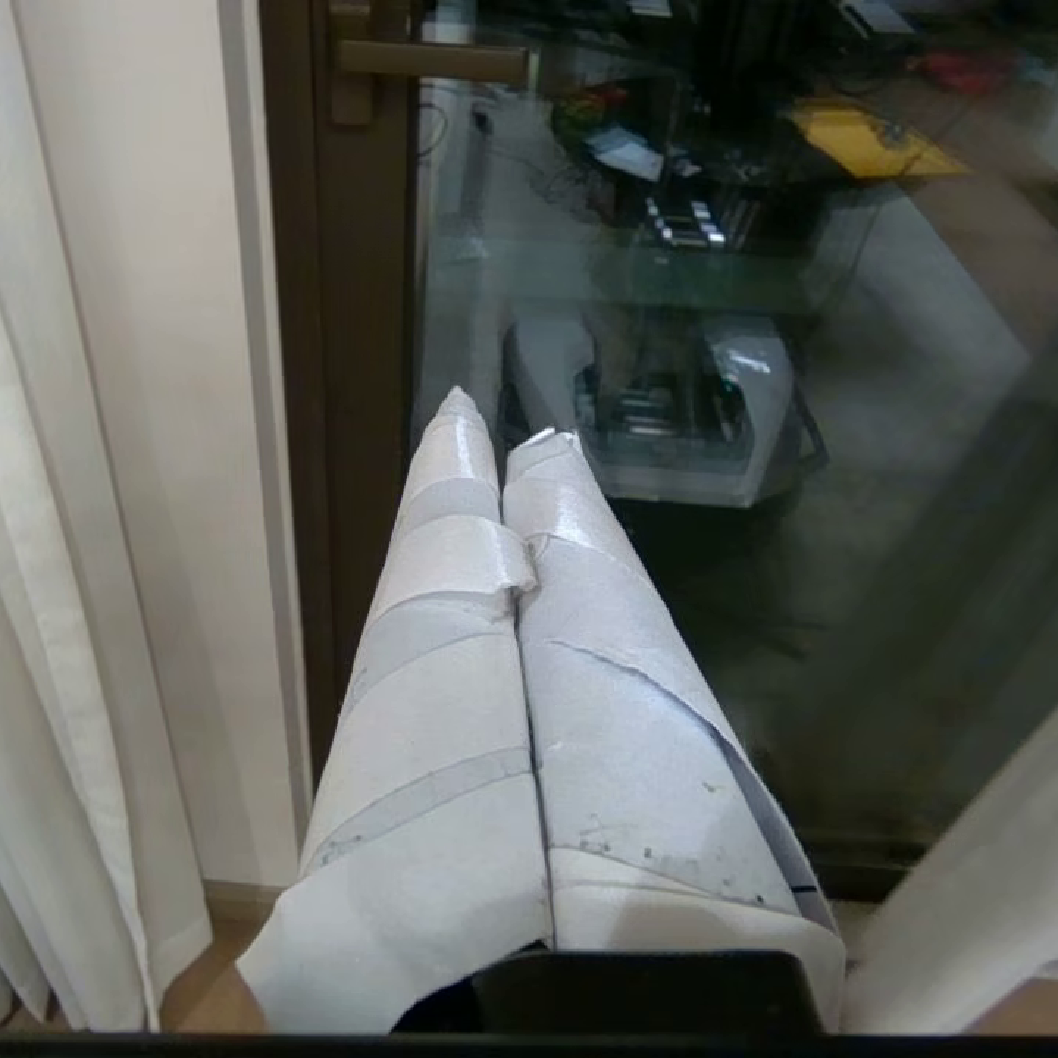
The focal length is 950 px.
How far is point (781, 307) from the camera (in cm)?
74.0
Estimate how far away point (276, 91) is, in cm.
62.6
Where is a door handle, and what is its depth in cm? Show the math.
Location: (372, 49)
Edge pixels: (331, 63), (529, 63)
Apparent size = 529 - 331 = 198 px
Real size ≈ 12.0 cm
Depth = focal length · real size / apparent size = 950 · 12.0 / 198 = 57.6 cm
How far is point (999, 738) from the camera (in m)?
1.084
